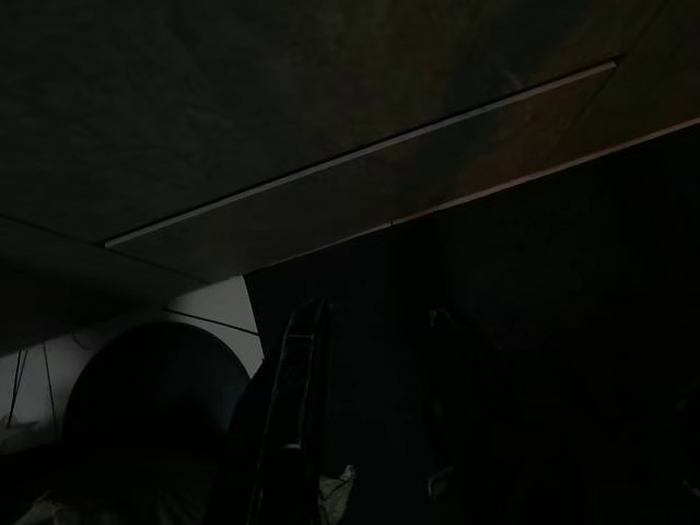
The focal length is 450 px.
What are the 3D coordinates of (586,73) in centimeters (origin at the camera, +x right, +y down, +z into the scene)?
(20.3, -15.8, 37.2)

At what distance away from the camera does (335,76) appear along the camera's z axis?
10.78 inches

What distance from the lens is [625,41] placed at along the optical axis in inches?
13.40

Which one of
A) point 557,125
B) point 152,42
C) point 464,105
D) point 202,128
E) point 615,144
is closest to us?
point 152,42

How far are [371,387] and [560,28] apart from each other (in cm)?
52.5

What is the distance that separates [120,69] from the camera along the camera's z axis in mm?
219

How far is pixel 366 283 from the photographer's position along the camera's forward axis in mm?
695

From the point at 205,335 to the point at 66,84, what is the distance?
556 millimetres

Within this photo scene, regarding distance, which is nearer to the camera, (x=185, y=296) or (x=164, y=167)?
(x=164, y=167)

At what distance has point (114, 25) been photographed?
19.5cm

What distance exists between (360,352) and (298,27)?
0.526m

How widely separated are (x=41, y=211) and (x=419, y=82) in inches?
11.30

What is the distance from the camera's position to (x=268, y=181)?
0.384m

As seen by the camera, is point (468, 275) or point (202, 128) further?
point (468, 275)

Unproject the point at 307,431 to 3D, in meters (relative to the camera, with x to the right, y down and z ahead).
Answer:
(-0.006, 0.027, 0.068)

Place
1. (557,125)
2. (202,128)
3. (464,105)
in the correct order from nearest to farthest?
(202,128) → (464,105) → (557,125)

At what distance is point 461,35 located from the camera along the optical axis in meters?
0.272

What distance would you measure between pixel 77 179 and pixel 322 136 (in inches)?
6.78

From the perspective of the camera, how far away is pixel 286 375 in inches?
3.05

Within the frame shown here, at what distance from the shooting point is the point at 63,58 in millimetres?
203

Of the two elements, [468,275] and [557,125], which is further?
[468,275]

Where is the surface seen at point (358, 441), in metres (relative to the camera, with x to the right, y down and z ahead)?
(0.013, 0.274, 0.658)

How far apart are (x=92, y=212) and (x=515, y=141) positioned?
1.365 ft
